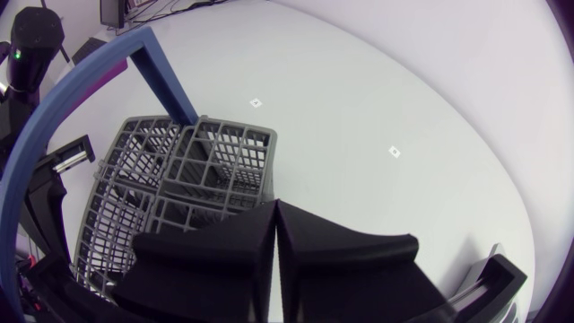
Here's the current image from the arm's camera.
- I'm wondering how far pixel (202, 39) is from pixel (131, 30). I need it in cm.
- Approximately 50.6cm.
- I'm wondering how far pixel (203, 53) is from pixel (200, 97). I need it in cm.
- Approximately 16.2cm.
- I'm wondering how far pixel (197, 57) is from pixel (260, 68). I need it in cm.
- Approximately 16.2cm.
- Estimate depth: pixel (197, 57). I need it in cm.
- Approximately 40.8cm.
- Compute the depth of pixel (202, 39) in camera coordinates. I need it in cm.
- The depth is 45.7cm.
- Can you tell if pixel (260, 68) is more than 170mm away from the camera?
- Yes
